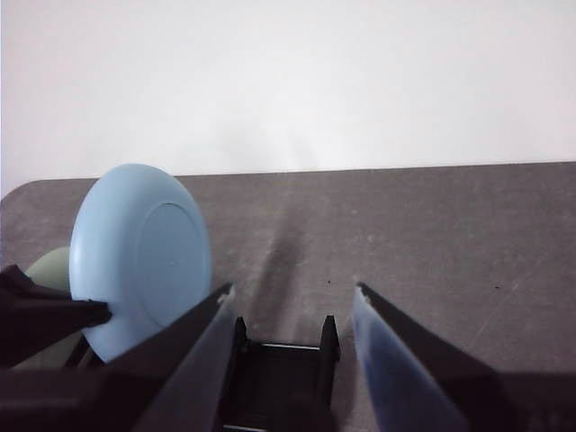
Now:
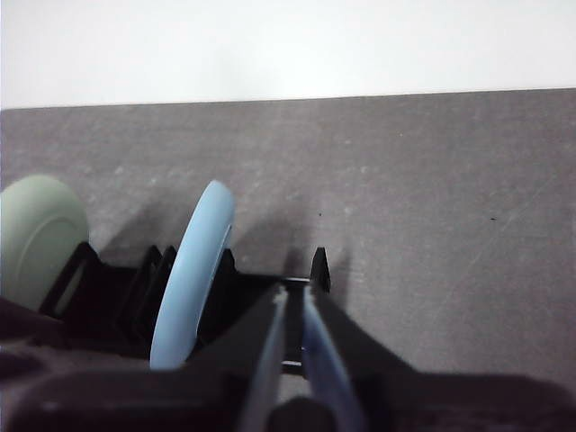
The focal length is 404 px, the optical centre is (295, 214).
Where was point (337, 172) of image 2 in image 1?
[345, 240]
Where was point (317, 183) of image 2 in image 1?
[326, 251]
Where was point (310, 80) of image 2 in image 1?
[318, 155]
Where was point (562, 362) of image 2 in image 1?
out of view
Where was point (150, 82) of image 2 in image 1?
[171, 157]
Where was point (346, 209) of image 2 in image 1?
[353, 276]
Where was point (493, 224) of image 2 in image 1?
[498, 293]
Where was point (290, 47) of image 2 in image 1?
[300, 126]
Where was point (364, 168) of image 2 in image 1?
[370, 237]
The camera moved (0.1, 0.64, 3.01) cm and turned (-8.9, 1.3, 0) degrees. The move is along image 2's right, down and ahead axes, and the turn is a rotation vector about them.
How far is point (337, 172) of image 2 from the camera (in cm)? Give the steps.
Same point in image 1: (345, 240)
Lens distortion: small
Corrected for the turn = (345, 240) rotated by (8.9, -1.3, 0) degrees = (336, 177)
Parallax in y = 177 - 172 = 5 px, too small to triangulate
Depth by eye ≈ 63.1 cm
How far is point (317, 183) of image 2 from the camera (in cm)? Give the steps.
Same point in image 1: (326, 251)
Lens distortion: small
Corrected for the turn = (326, 251) rotated by (8.9, -1.3, 0) degrees = (317, 188)
Parallax in y = 188 - 183 = 5 px, too small to triangulate
Depth by eye ≈ 62.3 cm
